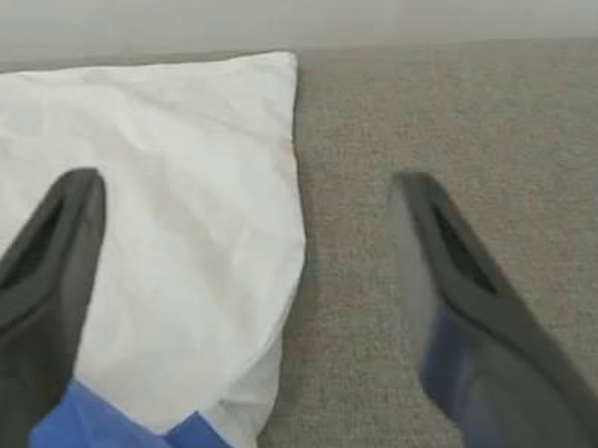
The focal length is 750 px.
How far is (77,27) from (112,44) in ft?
0.104

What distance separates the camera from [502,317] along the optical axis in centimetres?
8.7

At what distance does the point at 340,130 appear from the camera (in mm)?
395

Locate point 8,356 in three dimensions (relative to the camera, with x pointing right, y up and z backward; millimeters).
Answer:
(-31, -14, -80)

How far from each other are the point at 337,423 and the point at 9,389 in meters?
0.190

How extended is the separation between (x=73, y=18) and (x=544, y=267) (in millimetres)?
450

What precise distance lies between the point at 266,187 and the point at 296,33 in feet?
1.044

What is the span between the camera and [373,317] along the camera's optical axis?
0.956 ft

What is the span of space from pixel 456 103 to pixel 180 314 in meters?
0.223

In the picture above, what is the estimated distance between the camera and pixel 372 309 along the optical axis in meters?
0.295

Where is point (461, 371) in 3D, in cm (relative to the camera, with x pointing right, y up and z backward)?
(1.8, -1.7, -8.8)

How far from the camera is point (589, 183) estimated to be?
1.190 feet

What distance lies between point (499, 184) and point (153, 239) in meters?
0.165

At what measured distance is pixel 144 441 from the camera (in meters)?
0.199

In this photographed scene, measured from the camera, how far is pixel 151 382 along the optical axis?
256 millimetres

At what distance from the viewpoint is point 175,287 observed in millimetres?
286

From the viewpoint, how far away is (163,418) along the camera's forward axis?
0.244m

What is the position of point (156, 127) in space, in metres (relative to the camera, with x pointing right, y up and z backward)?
(-0.074, 0.050, -0.381)
